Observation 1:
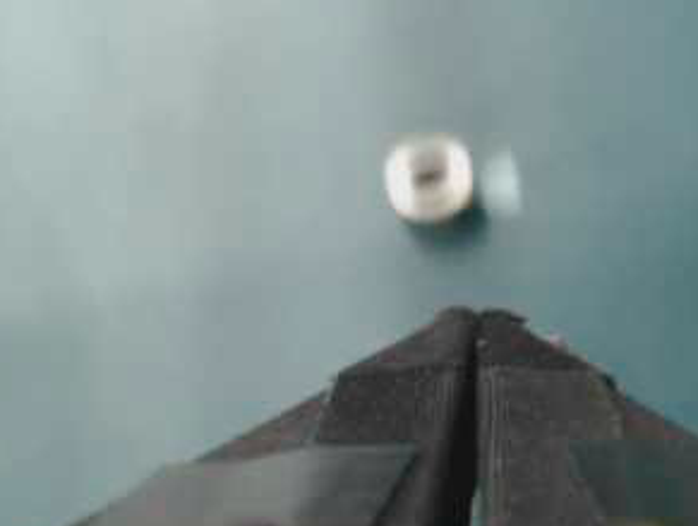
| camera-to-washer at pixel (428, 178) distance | 47.2 centimetres |
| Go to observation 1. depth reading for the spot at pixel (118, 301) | 47.1 centimetres |
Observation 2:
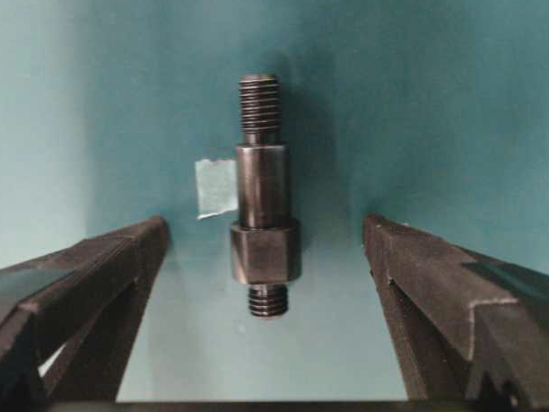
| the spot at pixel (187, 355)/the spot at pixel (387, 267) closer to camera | The spot at pixel (387, 267) |
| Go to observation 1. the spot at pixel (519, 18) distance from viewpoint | 51.0 centimetres |
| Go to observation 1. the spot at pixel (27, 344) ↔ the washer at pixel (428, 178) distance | 12.8 centimetres |
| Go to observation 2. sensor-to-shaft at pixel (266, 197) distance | 15.2 centimetres |
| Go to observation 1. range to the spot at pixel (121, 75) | 53.2 centimetres |
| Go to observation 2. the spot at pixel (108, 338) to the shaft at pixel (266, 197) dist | 5.3 centimetres |
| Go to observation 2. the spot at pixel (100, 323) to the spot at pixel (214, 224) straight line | 5.0 centimetres |
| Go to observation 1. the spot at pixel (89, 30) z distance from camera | 55.0 centimetres |
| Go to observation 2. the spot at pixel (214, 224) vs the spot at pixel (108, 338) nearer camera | The spot at pixel (108, 338) |
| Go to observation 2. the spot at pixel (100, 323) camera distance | 12.8 centimetres |
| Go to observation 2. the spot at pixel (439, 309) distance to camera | 10.2 centimetres |
